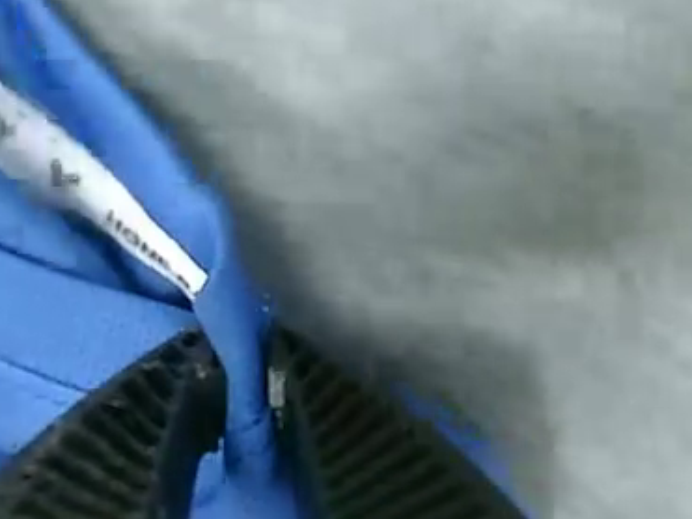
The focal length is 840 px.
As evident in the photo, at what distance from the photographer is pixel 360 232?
0.140 m

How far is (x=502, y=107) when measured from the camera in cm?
12.8

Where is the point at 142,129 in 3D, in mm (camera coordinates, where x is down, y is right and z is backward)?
(-19, -30, -125)

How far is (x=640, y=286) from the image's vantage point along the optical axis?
0.147 m

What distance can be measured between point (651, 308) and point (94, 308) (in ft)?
0.312

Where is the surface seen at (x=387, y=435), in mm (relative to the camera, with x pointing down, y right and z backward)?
(21, 5, -104)

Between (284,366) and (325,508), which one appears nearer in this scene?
(325,508)

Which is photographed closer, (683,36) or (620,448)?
(683,36)

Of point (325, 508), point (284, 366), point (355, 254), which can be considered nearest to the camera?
point (325, 508)

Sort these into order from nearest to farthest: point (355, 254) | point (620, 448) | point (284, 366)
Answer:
point (284, 366)
point (355, 254)
point (620, 448)

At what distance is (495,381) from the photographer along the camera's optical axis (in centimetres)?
15.9

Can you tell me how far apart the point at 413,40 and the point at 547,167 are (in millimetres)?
30

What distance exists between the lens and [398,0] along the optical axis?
11.8cm

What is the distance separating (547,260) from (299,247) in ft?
0.136

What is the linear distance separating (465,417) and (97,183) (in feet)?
0.268

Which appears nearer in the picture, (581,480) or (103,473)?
(103,473)

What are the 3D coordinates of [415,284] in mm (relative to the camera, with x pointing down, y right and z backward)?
(4, 12, -146)

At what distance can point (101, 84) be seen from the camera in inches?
4.80

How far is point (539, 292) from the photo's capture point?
14.7cm

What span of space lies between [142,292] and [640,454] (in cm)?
10.2

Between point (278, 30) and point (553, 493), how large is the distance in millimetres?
111

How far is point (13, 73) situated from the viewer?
122 millimetres

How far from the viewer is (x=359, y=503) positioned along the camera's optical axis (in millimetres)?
94
